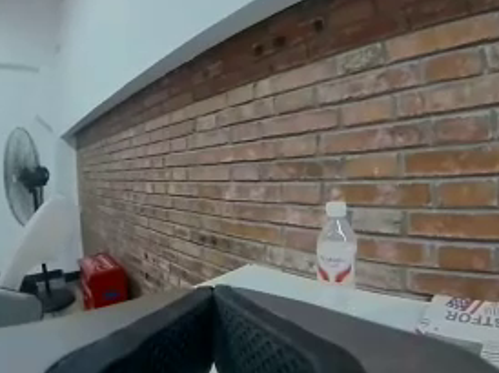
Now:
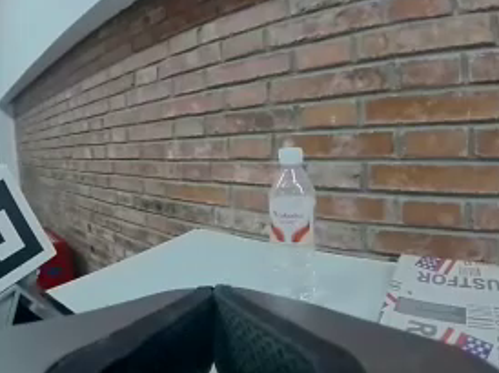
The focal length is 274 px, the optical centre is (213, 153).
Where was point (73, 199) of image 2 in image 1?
[132, 228]
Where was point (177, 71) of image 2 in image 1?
[234, 121]
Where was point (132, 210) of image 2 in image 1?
[188, 243]
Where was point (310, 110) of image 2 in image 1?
[355, 161]
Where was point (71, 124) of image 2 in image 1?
[133, 160]
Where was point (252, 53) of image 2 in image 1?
[303, 109]
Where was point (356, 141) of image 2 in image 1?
[396, 191]
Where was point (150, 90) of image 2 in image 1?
[209, 136]
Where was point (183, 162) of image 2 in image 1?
[238, 203]
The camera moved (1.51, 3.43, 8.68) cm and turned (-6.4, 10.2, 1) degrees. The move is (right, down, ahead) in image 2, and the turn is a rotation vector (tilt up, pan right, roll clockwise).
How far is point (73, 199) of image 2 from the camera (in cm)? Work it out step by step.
Match in image 1: (132, 228)
Lens distortion: too large to triangulate
Depth ≈ 133.7 cm
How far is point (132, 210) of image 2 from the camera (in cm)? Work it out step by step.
Match in image 1: (188, 243)
Lens distortion: small
Without the rotation = (188, 243) rotated by (6.4, -10.2, -1) degrees = (140, 213)
Parallax in x = 140 − 132 = 8 px, too small to triangulate
Depth ≈ 97.0 cm
